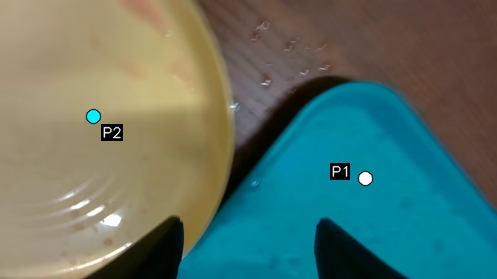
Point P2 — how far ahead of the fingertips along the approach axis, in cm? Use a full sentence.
The along-axis distance from the fingertips to point P2 works out to 4.2cm.
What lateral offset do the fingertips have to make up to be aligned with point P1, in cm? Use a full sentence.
Laterally, point P1 lies away from the gripper tips by 8.1cm to the right.
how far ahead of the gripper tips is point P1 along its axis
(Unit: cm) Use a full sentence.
To be level with point P1, the gripper must still advance 7.4cm.
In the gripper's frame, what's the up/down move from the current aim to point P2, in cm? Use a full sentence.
Looking through the wrist camera, the vertical separation between the gripper's forward line and point P2 is 2.9cm up.
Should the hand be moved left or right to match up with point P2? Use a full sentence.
To reach point P2, the hand has to go left.
